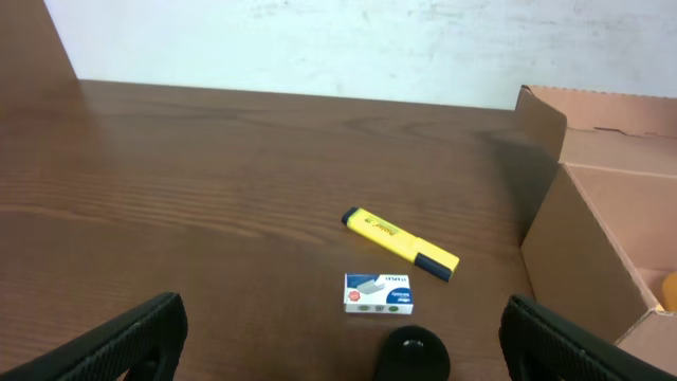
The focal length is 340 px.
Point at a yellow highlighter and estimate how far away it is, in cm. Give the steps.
Location: (413, 248)
Edge pixels: (346, 213), (454, 270)
Size in the image = √((454 − 346)² + (270 − 213)²) = 122 px
Real size ≈ 11.5 cm
Distance = focal length × real size / size in the image = 340 × 11.5 / 122 = 32.0 cm
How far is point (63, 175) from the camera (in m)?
0.403
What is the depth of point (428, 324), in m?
0.266
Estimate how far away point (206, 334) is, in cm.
25.3
